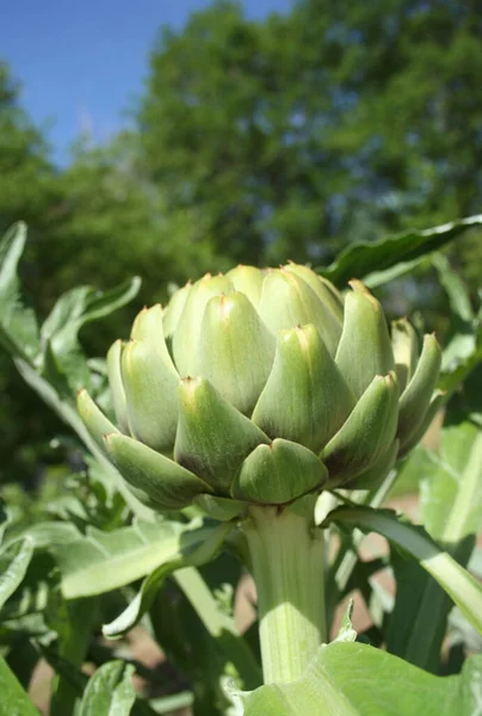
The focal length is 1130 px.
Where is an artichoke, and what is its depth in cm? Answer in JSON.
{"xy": [261, 393], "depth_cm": 31.5}
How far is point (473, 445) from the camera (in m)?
0.45
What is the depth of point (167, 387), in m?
0.32
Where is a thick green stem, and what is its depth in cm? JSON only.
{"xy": [286, 590], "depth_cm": 34.4}
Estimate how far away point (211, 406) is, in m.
0.31
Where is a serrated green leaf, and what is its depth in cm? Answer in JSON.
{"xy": [124, 554], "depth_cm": 36.6}
